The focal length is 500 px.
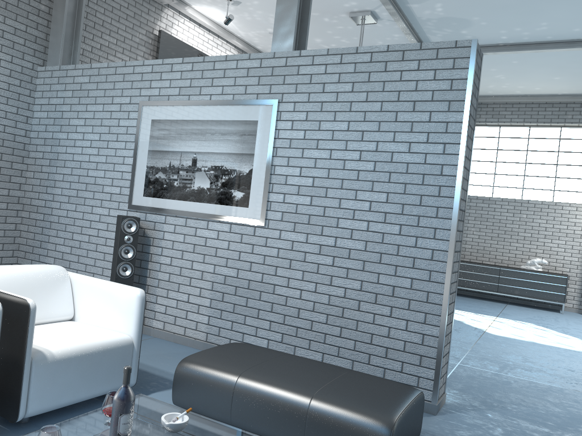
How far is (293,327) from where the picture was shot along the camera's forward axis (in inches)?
152

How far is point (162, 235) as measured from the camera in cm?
450

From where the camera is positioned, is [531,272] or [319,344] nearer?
[319,344]

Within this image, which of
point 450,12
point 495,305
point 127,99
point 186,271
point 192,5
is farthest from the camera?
point 495,305

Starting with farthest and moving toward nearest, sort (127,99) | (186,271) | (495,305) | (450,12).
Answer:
(495,305), (450,12), (127,99), (186,271)

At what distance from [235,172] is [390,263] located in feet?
4.89

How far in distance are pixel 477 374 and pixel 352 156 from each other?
229 centimetres

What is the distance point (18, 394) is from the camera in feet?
8.04

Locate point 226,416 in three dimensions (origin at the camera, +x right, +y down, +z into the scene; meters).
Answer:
(-0.34, 1.06, 2.67)

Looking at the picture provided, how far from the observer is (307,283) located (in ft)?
12.5

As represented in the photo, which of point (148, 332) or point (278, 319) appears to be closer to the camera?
point (278, 319)

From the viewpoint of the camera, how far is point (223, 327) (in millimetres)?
4147

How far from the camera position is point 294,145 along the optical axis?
12.9 ft

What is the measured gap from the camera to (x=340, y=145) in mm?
3740

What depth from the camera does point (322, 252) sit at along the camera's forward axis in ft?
12.4

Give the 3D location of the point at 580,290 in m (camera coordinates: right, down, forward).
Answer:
(5.32, 1.35, 9.29)

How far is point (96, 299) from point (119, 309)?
22 cm

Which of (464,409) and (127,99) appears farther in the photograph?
(127,99)

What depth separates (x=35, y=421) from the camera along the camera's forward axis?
8.58 ft

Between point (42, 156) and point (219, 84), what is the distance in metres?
2.31

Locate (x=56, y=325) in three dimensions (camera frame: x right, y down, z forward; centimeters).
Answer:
(-145, 67, 312)

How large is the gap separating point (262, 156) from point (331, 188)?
0.66m

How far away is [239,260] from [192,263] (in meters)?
0.48
